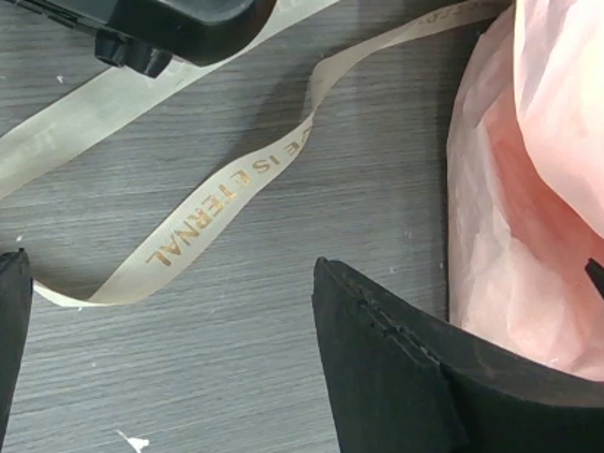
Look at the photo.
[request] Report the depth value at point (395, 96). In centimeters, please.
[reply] around 34.5 cm
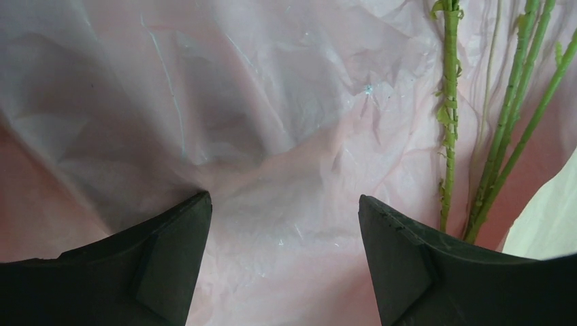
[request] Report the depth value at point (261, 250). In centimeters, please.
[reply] around 17.7 cm
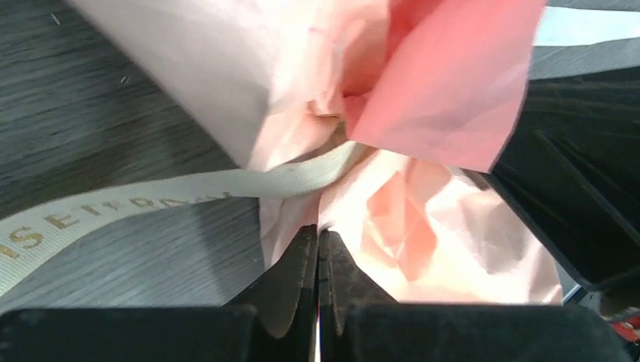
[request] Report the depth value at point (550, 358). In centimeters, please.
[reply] around 3.1 cm
